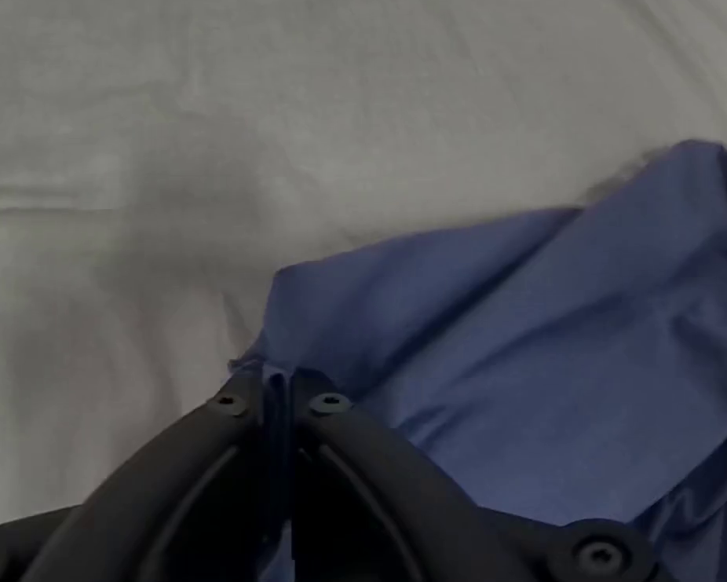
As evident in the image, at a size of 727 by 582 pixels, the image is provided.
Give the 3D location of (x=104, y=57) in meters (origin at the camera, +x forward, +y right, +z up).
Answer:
(0.162, -0.119, 0.105)

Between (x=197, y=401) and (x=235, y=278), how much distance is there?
0.04 metres

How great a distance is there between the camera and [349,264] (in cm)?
14.3

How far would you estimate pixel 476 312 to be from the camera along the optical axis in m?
0.15

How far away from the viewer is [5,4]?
0.16 meters

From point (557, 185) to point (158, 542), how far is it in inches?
7.83

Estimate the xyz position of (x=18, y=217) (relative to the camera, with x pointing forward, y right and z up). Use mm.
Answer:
(131, -127, 21)

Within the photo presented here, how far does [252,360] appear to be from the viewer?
132 mm

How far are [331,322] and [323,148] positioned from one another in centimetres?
7.5

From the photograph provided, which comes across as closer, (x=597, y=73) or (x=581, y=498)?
(x=581, y=498)

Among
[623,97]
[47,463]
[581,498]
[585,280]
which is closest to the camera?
[47,463]

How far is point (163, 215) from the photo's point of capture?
14.6 cm

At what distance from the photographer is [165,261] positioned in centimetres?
14.1

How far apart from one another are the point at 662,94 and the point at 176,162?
0.30m

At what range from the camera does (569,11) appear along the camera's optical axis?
0.834ft

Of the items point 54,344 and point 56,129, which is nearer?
point 54,344

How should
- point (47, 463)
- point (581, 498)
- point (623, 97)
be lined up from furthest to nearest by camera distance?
point (623, 97), point (581, 498), point (47, 463)

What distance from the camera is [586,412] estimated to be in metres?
0.15

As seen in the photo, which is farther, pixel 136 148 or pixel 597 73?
pixel 597 73

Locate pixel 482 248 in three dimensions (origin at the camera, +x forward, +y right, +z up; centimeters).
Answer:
(15.8, 4.3, 1.4)

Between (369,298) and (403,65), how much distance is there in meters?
0.12

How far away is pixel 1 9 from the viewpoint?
158 millimetres

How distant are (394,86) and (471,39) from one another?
69 mm
